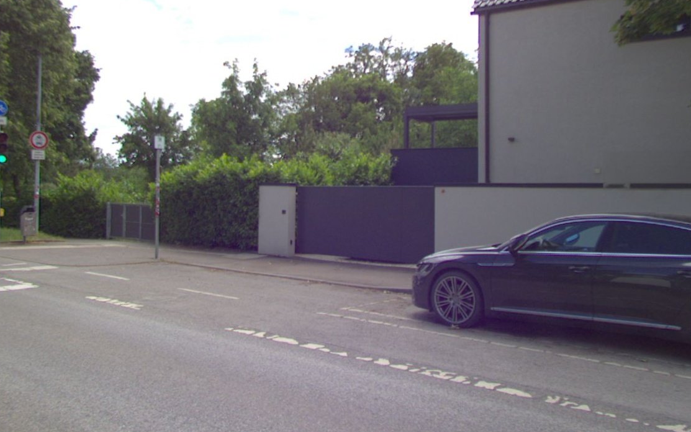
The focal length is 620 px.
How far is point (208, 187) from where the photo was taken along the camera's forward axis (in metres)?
17.6

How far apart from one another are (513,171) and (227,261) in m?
7.52

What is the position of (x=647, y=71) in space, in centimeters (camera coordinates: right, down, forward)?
(692, -326, 1452)

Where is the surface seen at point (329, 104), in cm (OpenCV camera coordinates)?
(-159, -1034, 5858)

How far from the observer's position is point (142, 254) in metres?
15.9

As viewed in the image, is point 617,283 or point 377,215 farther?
point 377,215

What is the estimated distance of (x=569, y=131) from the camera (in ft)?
50.4

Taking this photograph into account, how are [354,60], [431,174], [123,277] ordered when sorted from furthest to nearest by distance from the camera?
[354,60], [431,174], [123,277]

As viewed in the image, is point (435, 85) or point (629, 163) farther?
point (435, 85)

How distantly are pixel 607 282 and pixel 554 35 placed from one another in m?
10.5

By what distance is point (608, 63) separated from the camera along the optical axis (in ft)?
48.9

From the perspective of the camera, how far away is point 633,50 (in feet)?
48.0

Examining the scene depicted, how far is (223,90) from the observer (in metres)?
43.9

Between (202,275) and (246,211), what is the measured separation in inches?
159

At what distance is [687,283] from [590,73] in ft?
33.4

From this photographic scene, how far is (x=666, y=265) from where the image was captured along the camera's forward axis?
6228mm

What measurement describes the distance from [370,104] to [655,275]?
6706cm

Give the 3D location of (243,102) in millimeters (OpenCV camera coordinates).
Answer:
(-7828, -8393, 46325)

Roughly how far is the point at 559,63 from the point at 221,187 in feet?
30.7

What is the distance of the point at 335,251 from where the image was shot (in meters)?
14.7

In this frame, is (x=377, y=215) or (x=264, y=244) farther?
(x=264, y=244)

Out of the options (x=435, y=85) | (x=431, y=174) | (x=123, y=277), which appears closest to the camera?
(x=123, y=277)

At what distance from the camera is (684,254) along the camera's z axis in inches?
243
